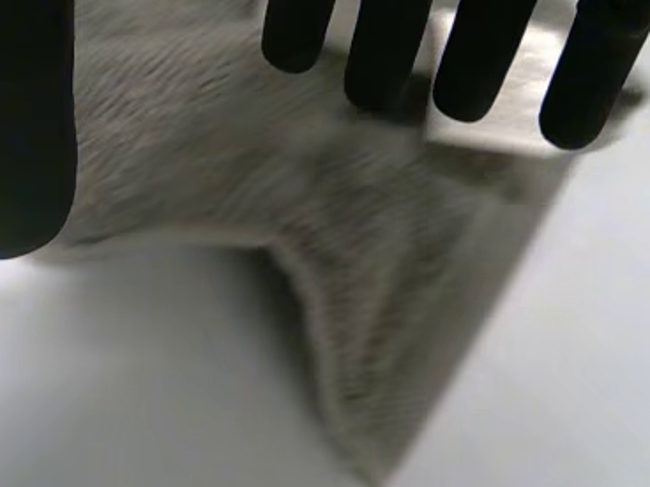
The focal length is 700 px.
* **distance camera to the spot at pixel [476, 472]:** 179 mm
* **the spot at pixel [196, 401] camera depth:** 160 mm
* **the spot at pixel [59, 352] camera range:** 154 mm
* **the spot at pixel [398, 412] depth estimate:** 178 mm
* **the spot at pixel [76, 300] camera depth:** 163 mm
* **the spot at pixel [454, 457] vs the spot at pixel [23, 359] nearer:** the spot at pixel [23, 359]
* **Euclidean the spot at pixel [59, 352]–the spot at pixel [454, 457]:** 100 mm
